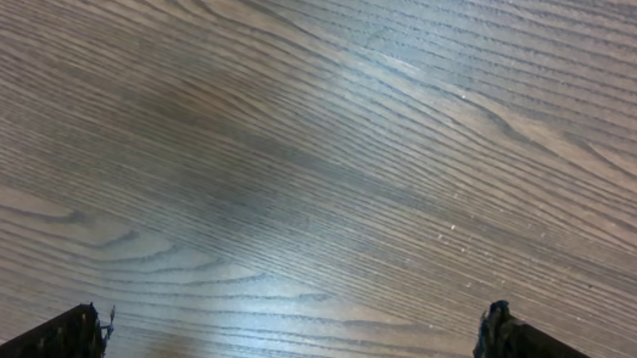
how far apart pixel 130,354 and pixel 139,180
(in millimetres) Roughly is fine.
139 millimeters
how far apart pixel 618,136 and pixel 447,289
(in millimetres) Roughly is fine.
149 millimeters
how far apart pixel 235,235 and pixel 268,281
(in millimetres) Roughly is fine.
42 millimeters
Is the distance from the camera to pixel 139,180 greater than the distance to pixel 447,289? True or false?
false
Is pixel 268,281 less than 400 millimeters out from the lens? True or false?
true
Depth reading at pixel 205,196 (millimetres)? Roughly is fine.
258 millimeters
